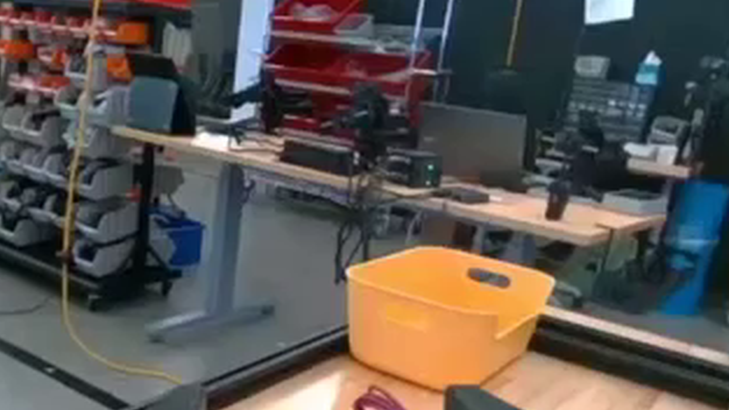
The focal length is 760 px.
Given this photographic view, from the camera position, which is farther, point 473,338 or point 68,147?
point 68,147

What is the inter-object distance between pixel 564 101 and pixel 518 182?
8.451 ft

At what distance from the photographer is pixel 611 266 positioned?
220.4 cm

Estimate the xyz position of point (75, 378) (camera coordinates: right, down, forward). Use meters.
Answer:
(-0.962, 0.573, 2.362)

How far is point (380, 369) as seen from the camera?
664 millimetres

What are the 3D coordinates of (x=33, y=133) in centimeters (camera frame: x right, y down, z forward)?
(-140.9, -30.7, 309.7)

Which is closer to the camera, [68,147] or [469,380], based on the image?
[469,380]

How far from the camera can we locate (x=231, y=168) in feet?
9.509

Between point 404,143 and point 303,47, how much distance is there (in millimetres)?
2913

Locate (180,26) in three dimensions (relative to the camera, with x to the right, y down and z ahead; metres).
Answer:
(-0.770, -0.732, 3.139)

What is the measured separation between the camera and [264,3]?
534.3cm

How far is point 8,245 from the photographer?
128.57 inches

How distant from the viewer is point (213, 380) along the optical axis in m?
0.563

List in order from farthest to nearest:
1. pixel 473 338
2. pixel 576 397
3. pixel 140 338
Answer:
pixel 140 338 → pixel 576 397 → pixel 473 338

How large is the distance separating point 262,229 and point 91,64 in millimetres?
1930

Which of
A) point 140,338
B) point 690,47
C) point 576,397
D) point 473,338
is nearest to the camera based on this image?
point 473,338

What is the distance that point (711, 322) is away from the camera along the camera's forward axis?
145.59 inches

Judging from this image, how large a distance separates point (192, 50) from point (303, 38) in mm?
2008

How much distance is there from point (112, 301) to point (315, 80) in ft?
8.177

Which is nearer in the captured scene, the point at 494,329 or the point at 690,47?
the point at 494,329

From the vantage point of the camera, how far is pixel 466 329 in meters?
0.620

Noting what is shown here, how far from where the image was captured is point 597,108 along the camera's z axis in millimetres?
4832

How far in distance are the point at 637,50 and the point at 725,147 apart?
29.96 inches
